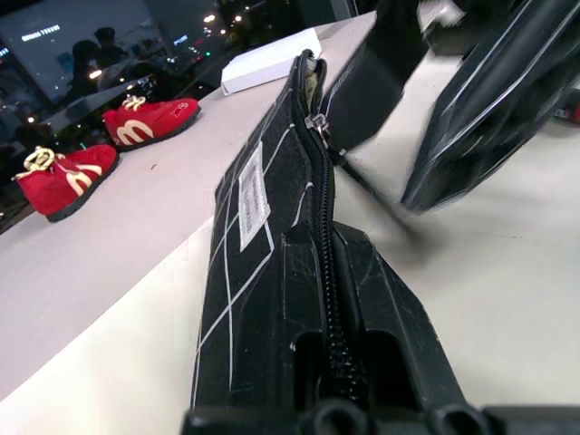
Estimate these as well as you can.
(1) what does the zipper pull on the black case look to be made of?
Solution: It looks like shiny silver metal.
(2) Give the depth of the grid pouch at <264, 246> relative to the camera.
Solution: 12 centimetres
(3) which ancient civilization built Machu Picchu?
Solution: The Inca civilization built Machu Picchu in the 15th century.
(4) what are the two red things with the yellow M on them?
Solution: They look like a pair of small red shoes.
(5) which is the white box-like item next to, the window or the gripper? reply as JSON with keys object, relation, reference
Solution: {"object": "white box-like item", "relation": "next to", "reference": "window"}
